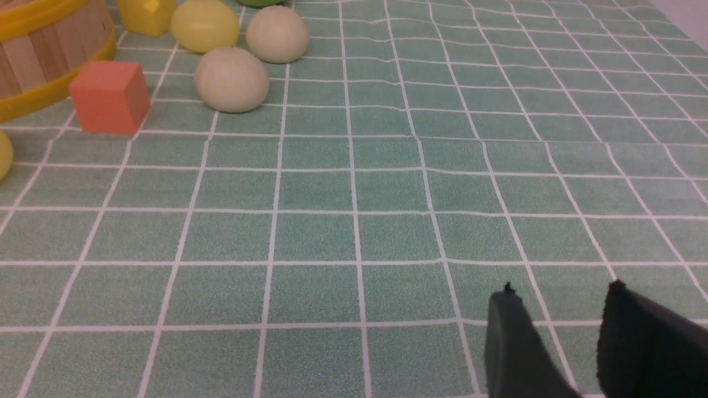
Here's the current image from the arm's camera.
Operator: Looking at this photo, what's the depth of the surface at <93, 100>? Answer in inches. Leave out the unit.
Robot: 12.6
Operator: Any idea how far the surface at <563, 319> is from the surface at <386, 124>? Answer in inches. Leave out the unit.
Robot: 7.3
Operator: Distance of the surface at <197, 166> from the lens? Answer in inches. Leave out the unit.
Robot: 12.6
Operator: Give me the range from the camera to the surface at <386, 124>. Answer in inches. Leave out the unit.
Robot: 14.5
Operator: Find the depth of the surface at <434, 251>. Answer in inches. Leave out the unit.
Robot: 11.1
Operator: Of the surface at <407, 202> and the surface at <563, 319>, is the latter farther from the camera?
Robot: Nope.
